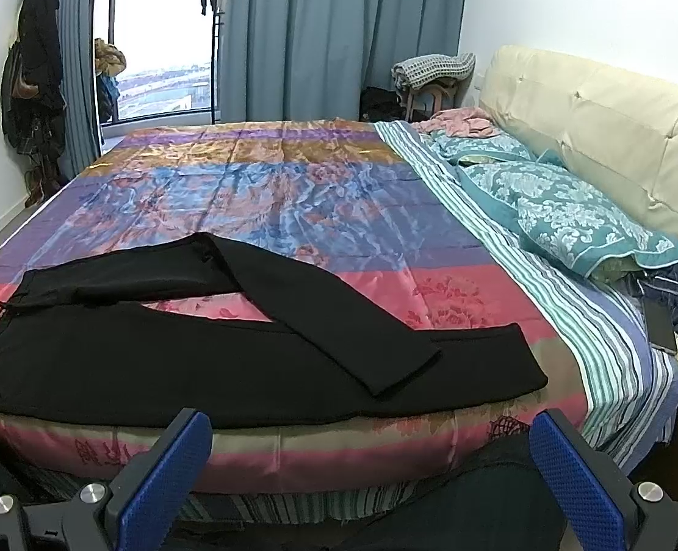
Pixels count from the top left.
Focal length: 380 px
closest to cam between the spot at 148,313 and the spot at 506,264?
Answer: spot at 148,313
how far away is the spot at 551,323 from the camera in this shot
In cm, please. Digits only.
Answer: 57.2
Who is nearer to the camera, the spot at 405,443 or the spot at 122,306?
Answer: spot at 405,443
Is the spot at 207,57 further back in the scene than the spot at 50,358? Return a boolean.
Answer: true
